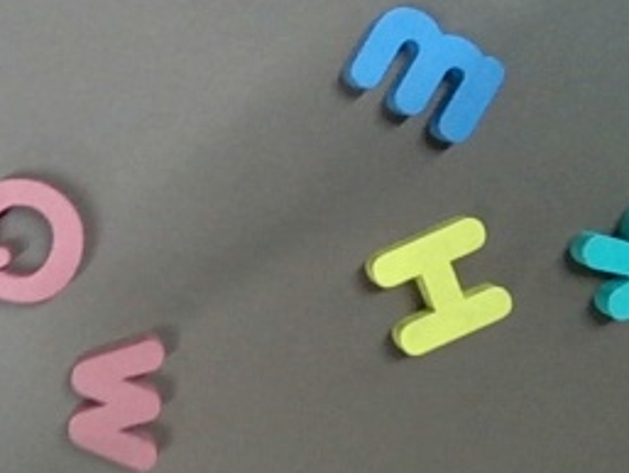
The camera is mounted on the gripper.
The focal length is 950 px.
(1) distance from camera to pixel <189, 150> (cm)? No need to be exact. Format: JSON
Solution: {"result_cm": 25}
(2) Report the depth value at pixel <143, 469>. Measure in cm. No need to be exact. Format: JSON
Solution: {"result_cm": 25}
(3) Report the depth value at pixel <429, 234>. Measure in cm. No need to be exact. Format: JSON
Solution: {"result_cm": 26}
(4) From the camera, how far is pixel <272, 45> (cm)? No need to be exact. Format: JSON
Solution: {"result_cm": 25}
